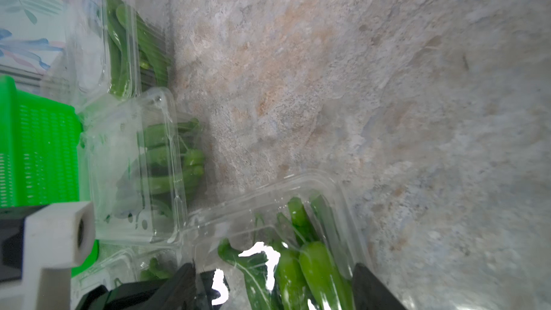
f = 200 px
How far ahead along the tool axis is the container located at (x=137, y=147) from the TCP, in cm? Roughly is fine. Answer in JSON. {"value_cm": 9}
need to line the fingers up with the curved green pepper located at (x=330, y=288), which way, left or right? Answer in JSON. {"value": "right"}
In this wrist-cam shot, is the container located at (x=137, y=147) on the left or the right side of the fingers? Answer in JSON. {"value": "left"}
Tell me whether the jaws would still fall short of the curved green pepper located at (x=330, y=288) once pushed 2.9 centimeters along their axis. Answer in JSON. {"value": false}
